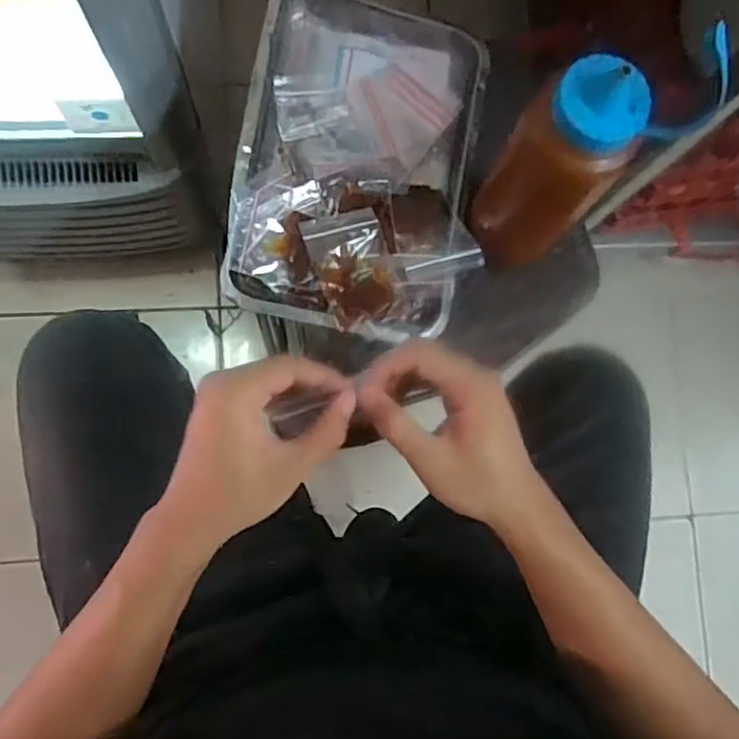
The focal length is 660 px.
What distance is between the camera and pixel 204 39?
1053 mm

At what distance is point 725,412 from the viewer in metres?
1.31

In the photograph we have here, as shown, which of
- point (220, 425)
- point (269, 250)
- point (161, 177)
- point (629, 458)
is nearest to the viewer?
point (220, 425)

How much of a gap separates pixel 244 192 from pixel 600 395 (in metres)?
0.39

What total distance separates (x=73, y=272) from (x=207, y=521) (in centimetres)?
92.1

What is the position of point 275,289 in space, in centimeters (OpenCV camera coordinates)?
(-8.1, -6.8, 56.7)

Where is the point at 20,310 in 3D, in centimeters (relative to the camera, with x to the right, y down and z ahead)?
(-59.1, -9.9, 110.8)

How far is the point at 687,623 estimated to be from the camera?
1.13 m

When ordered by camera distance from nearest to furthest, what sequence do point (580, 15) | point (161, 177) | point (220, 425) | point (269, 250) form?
1. point (220, 425)
2. point (269, 250)
3. point (161, 177)
4. point (580, 15)

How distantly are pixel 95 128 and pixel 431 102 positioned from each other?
1.206 ft

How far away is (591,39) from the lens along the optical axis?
91.3 centimetres

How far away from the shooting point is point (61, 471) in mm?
568

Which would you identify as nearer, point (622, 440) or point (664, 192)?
point (622, 440)

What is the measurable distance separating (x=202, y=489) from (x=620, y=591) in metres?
0.26

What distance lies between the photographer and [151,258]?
119.3 cm

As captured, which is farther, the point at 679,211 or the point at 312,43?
the point at 679,211

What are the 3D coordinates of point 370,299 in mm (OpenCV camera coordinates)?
(0, -58, 560)

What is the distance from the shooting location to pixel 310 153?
0.60m

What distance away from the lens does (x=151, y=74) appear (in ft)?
2.09

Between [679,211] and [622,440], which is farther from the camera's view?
[679,211]

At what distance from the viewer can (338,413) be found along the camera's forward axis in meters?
0.40

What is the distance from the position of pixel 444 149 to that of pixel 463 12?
751mm

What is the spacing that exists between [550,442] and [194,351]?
2.095 feet
